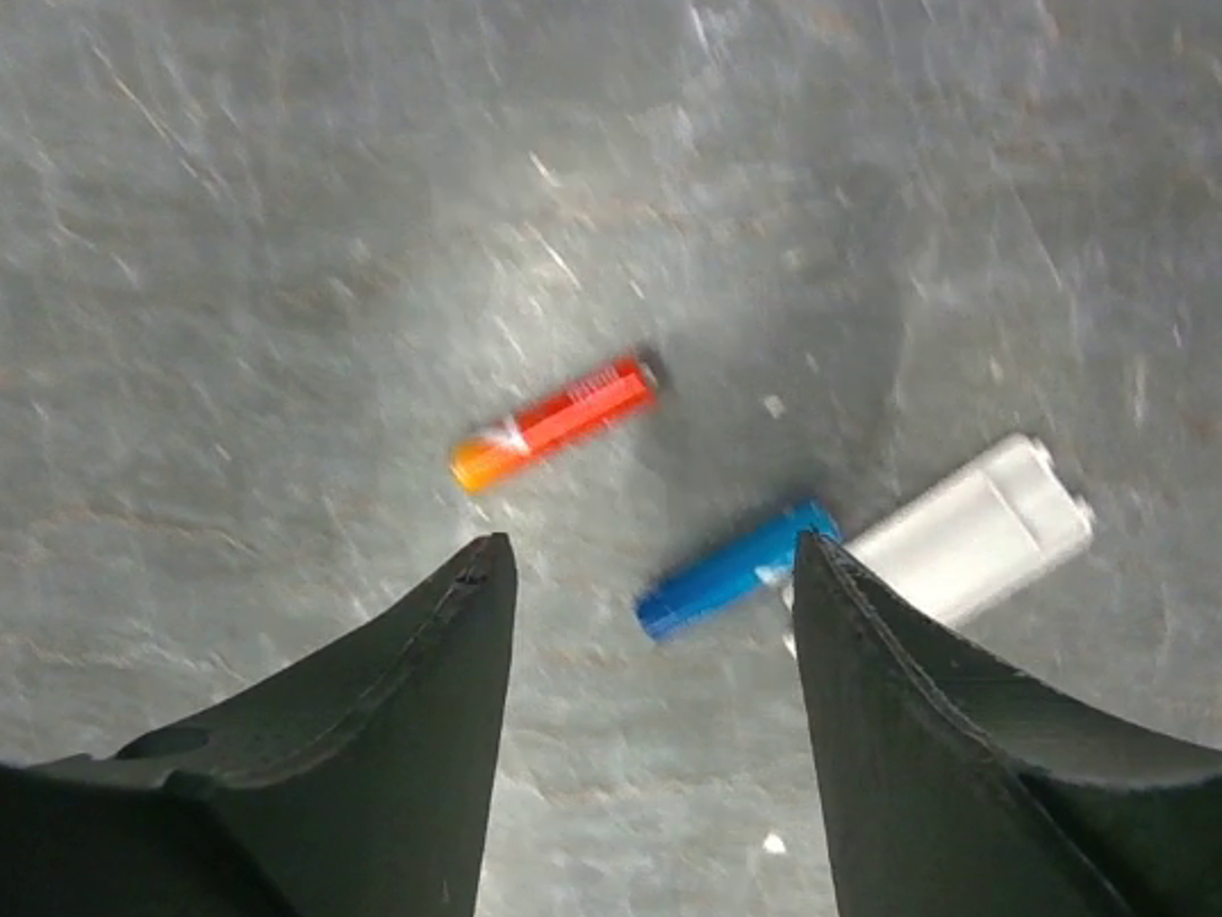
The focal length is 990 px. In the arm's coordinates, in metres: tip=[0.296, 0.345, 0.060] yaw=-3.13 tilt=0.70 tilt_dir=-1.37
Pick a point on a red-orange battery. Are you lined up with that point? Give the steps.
Red-orange battery: pixel (613, 390)
Where the gripper would land if lowered vertically: (689, 484)
Gap right in the picture ~ -0.013 m
Gap up in the picture ~ 0.020 m
Picture right, in the arm's axes = (cos(yaw), sin(yaw)) = (cos(-3.13), sin(-3.13)) = (-1.000, -0.012)
Picture up, in the arm's axes = (-sin(yaw), cos(yaw)) = (0.012, -1.000)
Move = gap right * picture right + gap up * picture up = -0.013 * (-1.000, -0.012) + 0.020 * (0.012, -1.000) = (0.013, -0.020) m
New position = tip + move = (0.296, 0.345) + (0.013, -0.020) = (0.309, 0.325) m
Distance to move = sqrt(0.013**2 + (-0.020)**2) = 0.024 m
Lined up (within 0.02 m)? 0.024 >= 0.02, so no
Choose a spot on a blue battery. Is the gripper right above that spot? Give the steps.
Blue battery: pixel (747, 565)
Where the gripper would land if lowered vertically: (689, 484)
Gap right in the picture ~ 0.013 m
Gap up in the picture ~ -0.013 m
Picture right, in the arm's axes = (cos(yaw), sin(yaw)) = (cos(-3.13), sin(-3.13)) = (-1.000, -0.012)
Picture up, in the arm's axes = (-sin(yaw), cos(yaw)) = (0.012, -1.000)
Move = gap right * picture right + gap up * picture up = 0.013 * (-1.000, -0.012) + (-0.013) * (0.012, -1.000) = (-0.013, 0.013) m
New position = tip + move = (0.296, 0.345) + (-0.013, 0.013) = (0.283, 0.358) m
Distance to move = sqrt((-0.013)**2 + 0.013**2) = 0.018 m
Lined up (within 0.02 m)? 0.018 < 0.02, so yes
